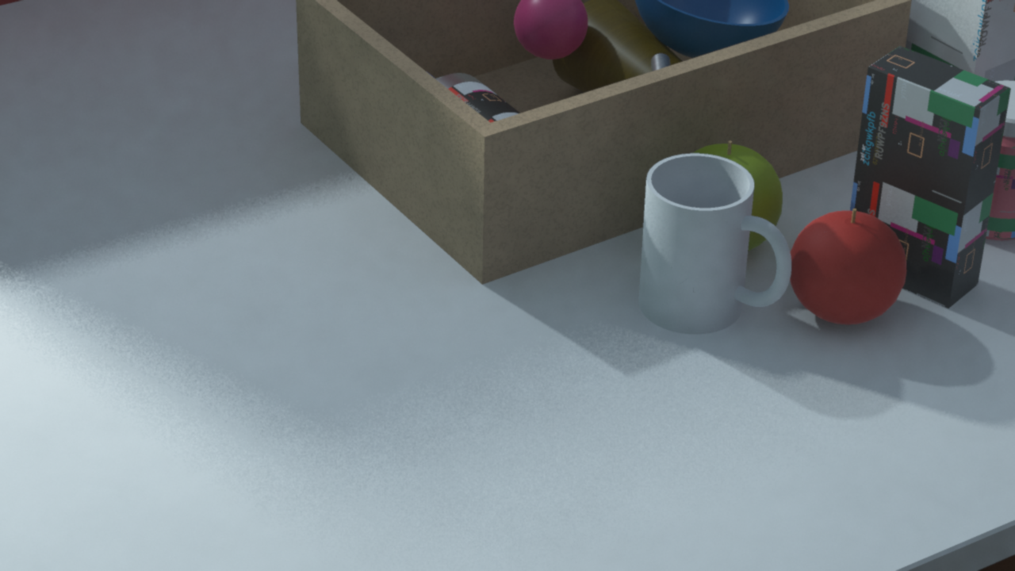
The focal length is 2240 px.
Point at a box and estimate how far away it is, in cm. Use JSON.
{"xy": [931, 166], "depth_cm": 150.5}
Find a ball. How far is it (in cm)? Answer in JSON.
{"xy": [550, 26], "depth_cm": 168.6}
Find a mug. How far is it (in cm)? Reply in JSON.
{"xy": [702, 245], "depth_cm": 147.8}
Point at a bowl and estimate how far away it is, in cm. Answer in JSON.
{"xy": [707, 32], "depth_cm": 167.1}
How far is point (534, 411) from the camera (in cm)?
144.5
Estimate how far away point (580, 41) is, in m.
1.705
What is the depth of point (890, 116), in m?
1.509
